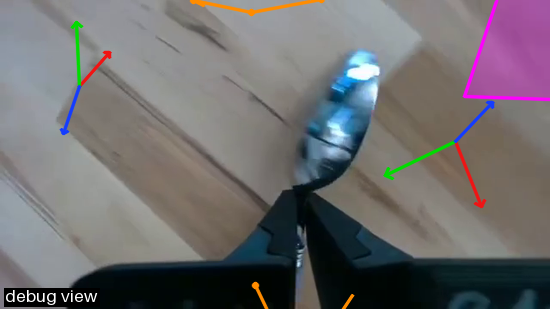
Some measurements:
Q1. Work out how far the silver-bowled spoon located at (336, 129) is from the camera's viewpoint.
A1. 10.0 cm.

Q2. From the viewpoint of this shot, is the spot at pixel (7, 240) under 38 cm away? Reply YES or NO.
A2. YES.

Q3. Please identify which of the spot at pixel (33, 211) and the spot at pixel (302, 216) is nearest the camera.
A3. The spot at pixel (302, 216).

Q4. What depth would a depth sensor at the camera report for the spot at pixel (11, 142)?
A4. 14.4 cm.

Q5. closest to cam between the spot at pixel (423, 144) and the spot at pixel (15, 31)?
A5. The spot at pixel (423, 144).

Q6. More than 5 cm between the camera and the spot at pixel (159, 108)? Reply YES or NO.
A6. YES.

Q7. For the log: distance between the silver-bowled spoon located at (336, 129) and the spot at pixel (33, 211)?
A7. 16.7 cm.

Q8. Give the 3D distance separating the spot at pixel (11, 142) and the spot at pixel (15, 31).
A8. 5.6 cm.

